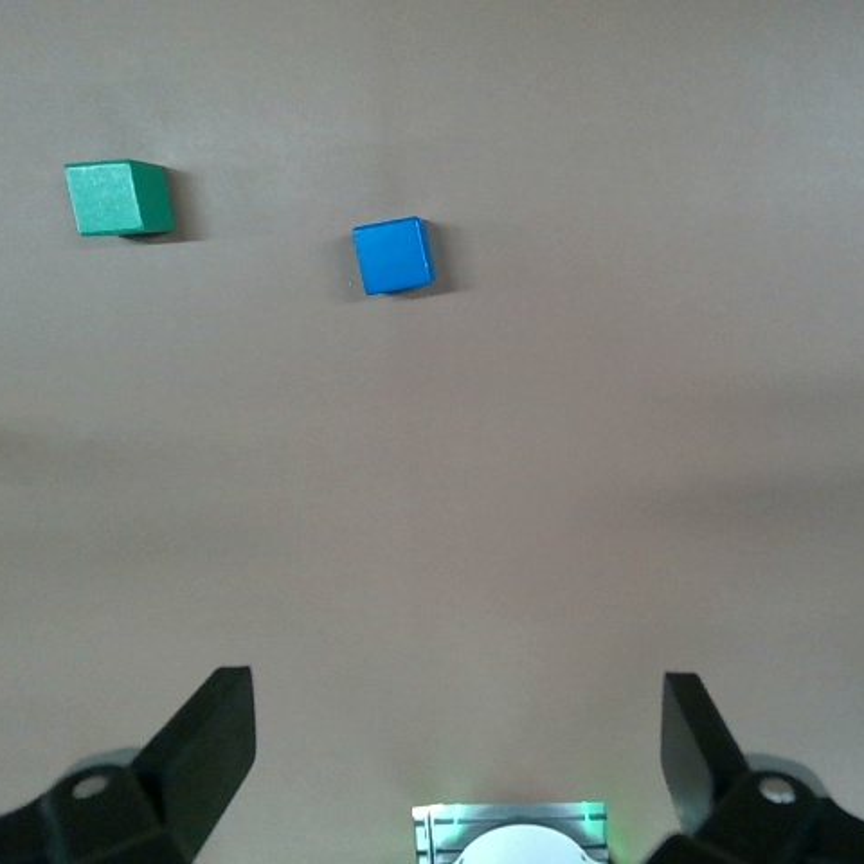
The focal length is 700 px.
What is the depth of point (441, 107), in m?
0.523
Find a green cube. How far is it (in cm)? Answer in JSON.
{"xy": [116, 198], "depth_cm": 49.1}
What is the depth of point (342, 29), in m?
0.508
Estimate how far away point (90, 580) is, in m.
0.626
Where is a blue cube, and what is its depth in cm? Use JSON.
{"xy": [393, 256], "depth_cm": 50.8}
